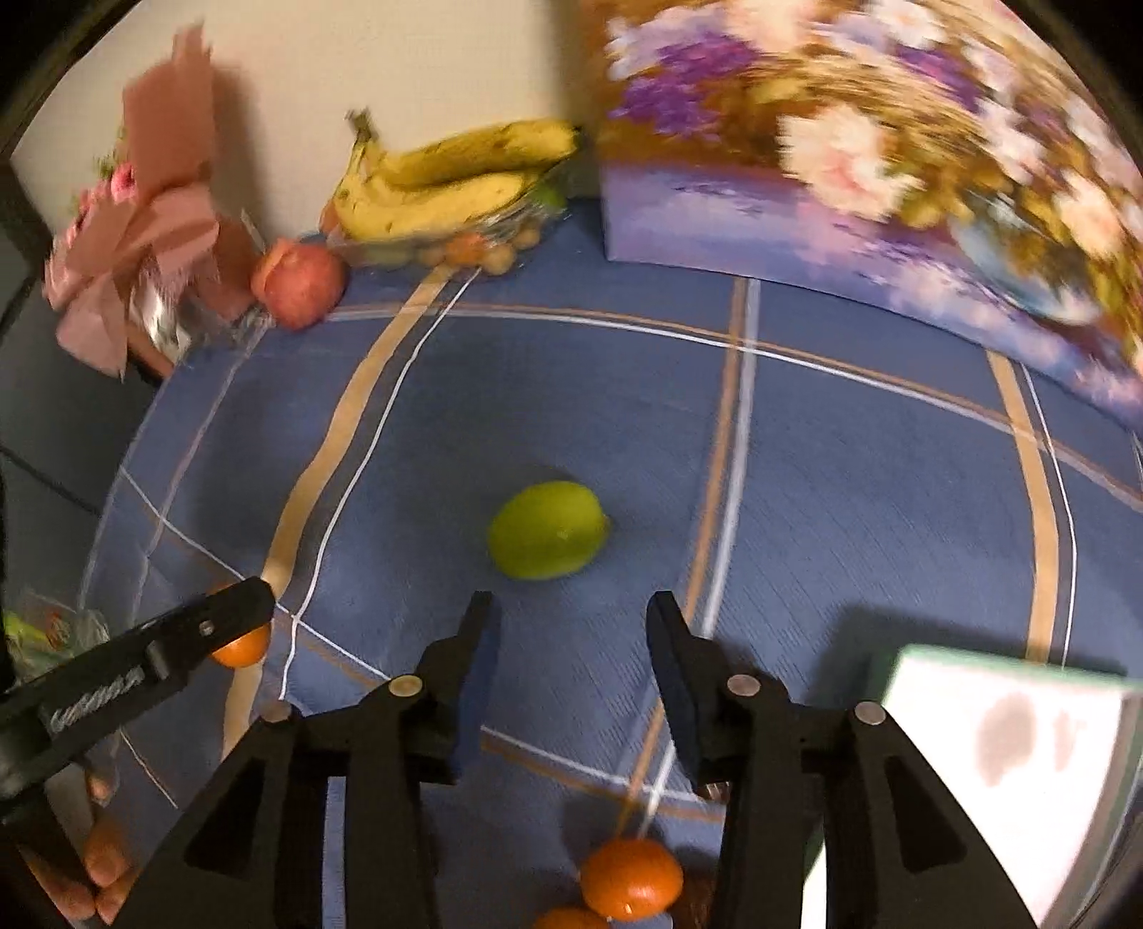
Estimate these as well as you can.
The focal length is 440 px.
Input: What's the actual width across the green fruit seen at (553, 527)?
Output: about 4.8 centimeters
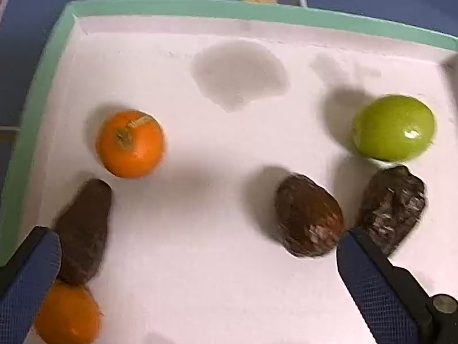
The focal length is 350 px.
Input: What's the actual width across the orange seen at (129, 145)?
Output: about 3.3 centimeters
